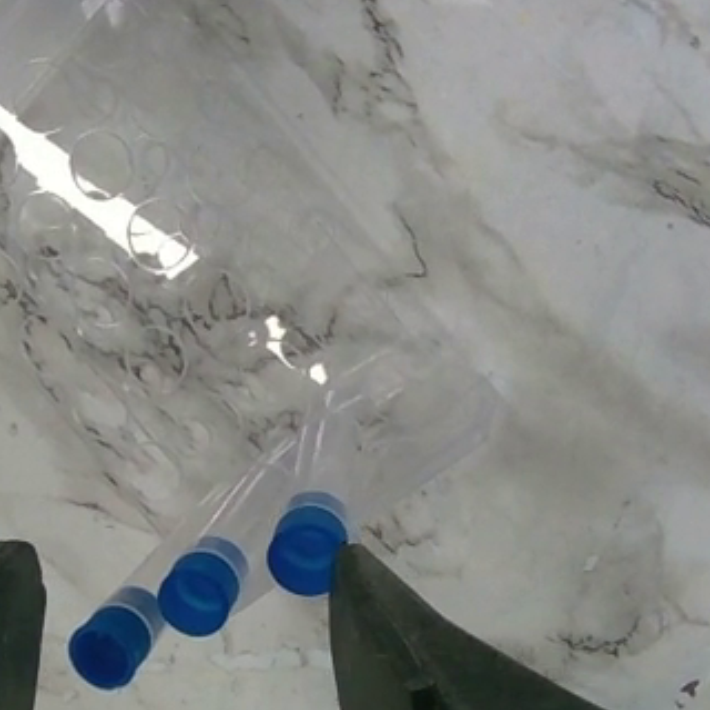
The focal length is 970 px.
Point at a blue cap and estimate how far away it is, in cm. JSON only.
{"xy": [200, 589], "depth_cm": 16.7}
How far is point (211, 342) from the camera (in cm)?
24.2
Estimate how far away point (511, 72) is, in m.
0.202
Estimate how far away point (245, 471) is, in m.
0.250
